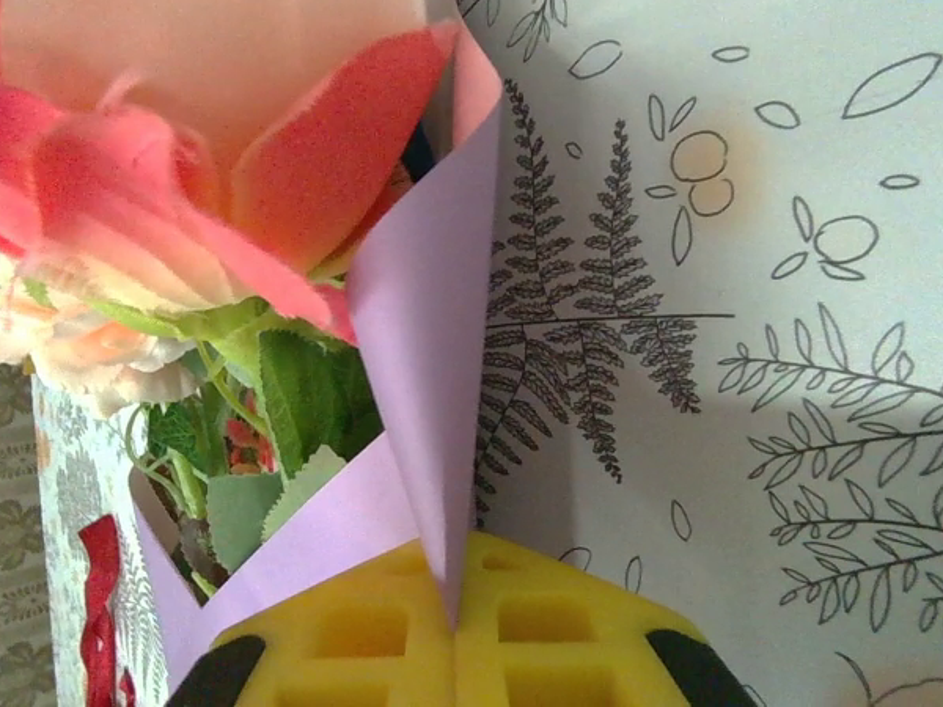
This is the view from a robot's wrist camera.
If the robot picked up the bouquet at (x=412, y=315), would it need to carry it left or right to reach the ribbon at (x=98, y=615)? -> left
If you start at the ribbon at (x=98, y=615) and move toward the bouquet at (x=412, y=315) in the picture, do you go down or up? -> up
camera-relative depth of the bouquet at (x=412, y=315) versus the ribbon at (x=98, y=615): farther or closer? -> closer
